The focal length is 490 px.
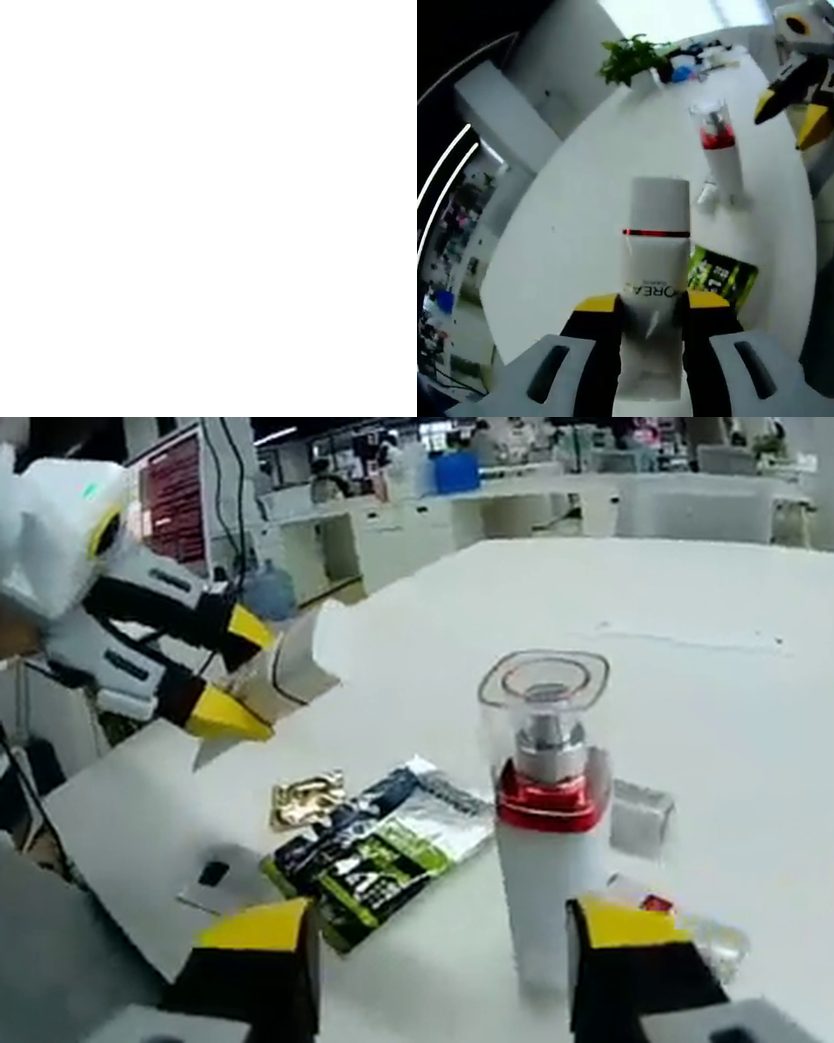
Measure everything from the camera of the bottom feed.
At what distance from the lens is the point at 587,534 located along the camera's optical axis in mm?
2105

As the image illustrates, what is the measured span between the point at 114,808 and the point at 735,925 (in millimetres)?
532

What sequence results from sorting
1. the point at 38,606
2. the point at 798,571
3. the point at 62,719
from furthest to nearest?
the point at 62,719 > the point at 798,571 > the point at 38,606

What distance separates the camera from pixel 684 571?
2.385 ft

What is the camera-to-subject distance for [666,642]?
1.660ft

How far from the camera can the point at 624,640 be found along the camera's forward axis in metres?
0.529

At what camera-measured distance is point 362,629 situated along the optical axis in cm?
74.4

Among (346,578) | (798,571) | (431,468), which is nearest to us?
(798,571)

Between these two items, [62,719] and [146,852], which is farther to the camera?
[62,719]

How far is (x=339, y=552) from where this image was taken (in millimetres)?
3877

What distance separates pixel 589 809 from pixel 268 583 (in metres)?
3.723

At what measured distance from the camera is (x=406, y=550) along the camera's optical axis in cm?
282.1

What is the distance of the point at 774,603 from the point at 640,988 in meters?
0.706

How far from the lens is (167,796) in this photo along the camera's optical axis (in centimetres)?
43.6

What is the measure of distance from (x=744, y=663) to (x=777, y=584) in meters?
0.331

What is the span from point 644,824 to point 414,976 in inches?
6.32

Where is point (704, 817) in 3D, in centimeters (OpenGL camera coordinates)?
(19.0, -6.2, -28.1)

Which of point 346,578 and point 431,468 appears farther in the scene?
point 346,578

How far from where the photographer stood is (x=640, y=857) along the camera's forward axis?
0.270m

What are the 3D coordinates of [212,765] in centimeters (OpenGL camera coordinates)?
(-20.9, -3.9, -46.9)

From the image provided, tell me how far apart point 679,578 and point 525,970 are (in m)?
0.720

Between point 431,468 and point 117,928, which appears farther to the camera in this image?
point 431,468

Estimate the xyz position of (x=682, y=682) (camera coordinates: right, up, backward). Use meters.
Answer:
(0.258, 0.043, -0.426)
